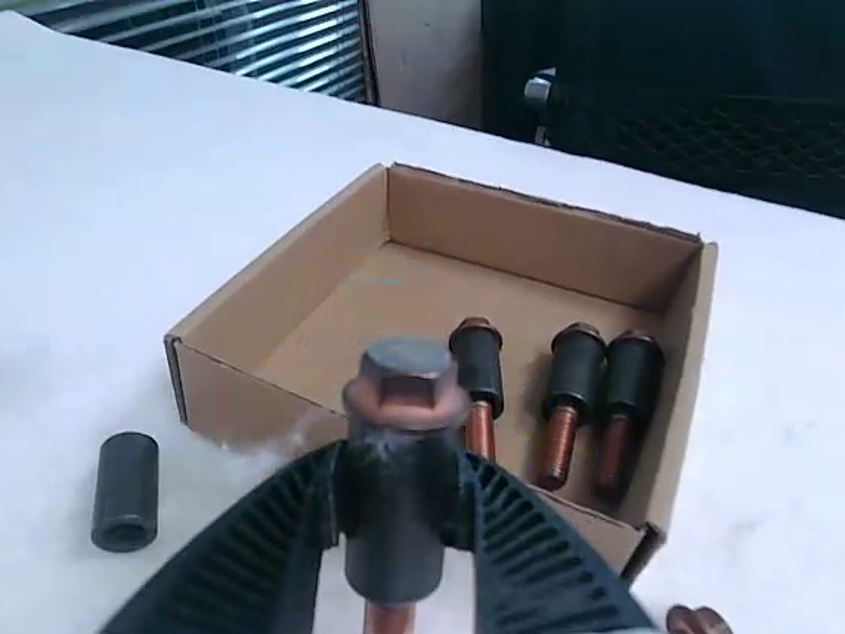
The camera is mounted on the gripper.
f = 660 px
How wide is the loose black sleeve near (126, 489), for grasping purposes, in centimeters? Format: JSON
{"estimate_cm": 1.9}
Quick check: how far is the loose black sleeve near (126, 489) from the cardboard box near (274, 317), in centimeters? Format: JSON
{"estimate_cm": 8.5}
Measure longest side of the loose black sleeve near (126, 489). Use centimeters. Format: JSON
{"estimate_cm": 3.9}
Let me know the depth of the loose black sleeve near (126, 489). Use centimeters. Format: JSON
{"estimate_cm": 20.1}
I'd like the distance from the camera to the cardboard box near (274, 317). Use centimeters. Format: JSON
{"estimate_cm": 25.6}
